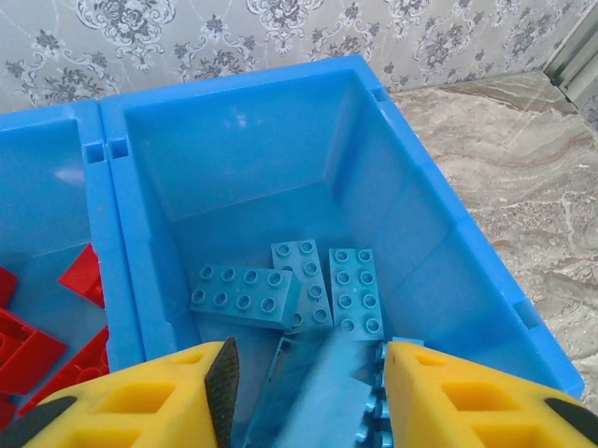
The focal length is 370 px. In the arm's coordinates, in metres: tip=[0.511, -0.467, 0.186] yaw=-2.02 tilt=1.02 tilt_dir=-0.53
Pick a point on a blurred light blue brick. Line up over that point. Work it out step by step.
Blurred light blue brick: at (321, 397)
Where the gripper would land: (278, 412)
Offset right in the image ≈ 0.024 m
Offset up in the image ≈ 0.008 m
Image right, in the arm's axes = (cos(yaw), sin(yaw)) = (cos(-2.02), sin(-2.02)) = (-0.434, -0.901)
Image up, in the arm's axes = (-sin(yaw), cos(yaw)) = (0.901, -0.434)
Move = offset right × image right + offset up × image up = 0.024 × (-0.434, -0.901) + 0.008 × (0.901, -0.434) = (-0.003, -0.025) m
Goal = tip + move = (0.511, -0.467) + (-0.003, -0.025) = (0.508, -0.492) m
Length of the move = √((-0.003)² + (-0.025)²) = 0.025 m
Lined up already (within 0.02 m)? 0.025 ≥ 0.02, so no
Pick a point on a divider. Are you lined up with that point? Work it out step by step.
Divider: at (112, 233)
Where the gripper would land: (278, 412)
Offset right in the image ≈ -0.076 m
Offset up in the image ≈ 0.057 m
Image right, in the arm's axes = (cos(yaw), sin(yaw)) = (cos(-2.02), sin(-2.02)) = (-0.434, -0.901)
Image up, in the arm's axes = (-sin(yaw), cos(yaw)) = (0.901, -0.434)
Move = offset right × image right + offset up × image up = -0.076 × (-0.434, -0.901) + 0.057 × (0.901, -0.434) = (0.084, 0.044) m
Goal = tip + move = (0.511, -0.467) + (0.084, 0.044) = (0.595, -0.423) m
Length of the move = √(0.084² + 0.044²) = 0.095 m
Lined up (within 0.02 m)? 0.095 ≥ 0.02, so no
